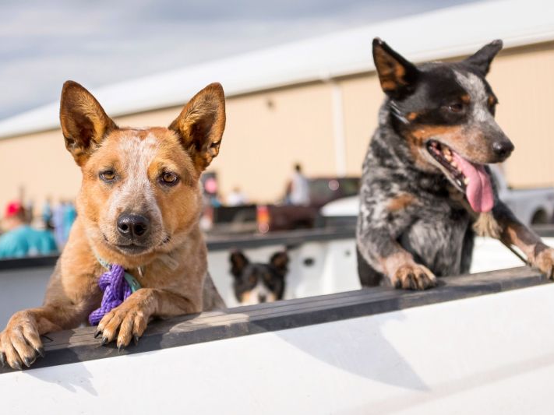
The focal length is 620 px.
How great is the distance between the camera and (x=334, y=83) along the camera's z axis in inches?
800

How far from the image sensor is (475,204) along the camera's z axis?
3.04 metres

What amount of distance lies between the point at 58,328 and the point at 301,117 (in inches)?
780

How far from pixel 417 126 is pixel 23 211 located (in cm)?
524

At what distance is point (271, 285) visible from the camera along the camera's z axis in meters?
5.07

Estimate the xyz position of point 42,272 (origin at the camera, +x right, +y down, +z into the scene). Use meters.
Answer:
(-1.54, 0.42, 4.08)

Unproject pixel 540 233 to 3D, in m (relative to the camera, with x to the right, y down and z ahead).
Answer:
(1.93, 0.19, 4.57)

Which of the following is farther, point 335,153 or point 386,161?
point 335,153

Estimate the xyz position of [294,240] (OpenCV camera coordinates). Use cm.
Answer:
(14, 27, 514)

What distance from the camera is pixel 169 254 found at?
8.32 feet

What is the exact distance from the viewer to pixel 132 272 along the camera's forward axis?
249cm

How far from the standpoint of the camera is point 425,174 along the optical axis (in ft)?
11.3

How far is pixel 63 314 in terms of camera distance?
2.36 meters

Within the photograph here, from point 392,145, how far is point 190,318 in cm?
195

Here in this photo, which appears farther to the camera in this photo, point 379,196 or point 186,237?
point 379,196

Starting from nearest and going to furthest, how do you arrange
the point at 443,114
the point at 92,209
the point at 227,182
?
the point at 92,209 < the point at 443,114 < the point at 227,182

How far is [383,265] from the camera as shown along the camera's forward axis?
3178 mm

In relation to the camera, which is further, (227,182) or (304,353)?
(227,182)

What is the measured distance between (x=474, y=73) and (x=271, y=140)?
1973 centimetres

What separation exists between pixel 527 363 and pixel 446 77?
1563 mm

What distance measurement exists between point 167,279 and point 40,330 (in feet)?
1.98

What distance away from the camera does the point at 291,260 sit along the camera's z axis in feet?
16.9

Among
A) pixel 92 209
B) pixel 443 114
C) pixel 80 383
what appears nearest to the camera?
pixel 80 383
